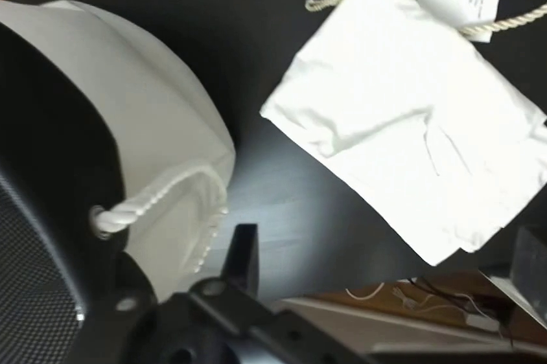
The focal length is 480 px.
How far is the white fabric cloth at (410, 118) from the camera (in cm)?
67.7
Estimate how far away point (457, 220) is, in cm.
69.8
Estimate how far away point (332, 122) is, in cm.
66.4
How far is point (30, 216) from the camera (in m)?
0.25
